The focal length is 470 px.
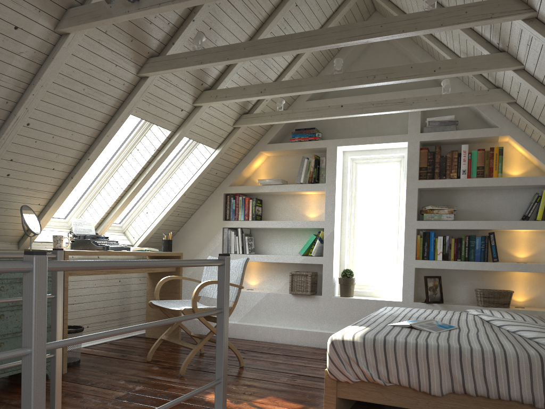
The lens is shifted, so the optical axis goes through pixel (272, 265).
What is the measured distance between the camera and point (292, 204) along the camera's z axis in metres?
4.50

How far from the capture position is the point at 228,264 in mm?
1646

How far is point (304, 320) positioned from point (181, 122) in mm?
1991

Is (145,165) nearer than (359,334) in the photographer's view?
No

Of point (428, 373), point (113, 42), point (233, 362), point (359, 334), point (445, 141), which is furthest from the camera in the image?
point (445, 141)

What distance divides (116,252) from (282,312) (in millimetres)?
1619

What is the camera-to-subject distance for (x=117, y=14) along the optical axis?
2.11 meters

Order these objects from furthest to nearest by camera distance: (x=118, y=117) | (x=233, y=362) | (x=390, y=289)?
(x=390, y=289)
(x=233, y=362)
(x=118, y=117)

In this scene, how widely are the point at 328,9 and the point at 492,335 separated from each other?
2.68 metres

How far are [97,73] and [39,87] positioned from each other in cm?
34

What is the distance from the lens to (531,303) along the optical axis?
3702mm

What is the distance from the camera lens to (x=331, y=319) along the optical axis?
415cm

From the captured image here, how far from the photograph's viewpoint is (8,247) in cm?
325

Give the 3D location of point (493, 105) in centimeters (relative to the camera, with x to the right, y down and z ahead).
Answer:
(169, -122, 358)

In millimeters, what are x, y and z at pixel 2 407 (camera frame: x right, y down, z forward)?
(-1380, 726, 2391)

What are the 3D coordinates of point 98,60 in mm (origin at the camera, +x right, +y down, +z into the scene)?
(-955, -1119, 2565)

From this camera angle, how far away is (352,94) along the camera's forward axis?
13.9 ft

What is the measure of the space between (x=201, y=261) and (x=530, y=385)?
1.41 m

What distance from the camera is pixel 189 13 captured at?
272 cm

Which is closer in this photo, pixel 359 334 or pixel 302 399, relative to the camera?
pixel 359 334

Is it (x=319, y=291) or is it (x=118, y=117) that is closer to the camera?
(x=118, y=117)

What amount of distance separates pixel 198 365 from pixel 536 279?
106 inches

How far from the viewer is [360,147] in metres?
4.10
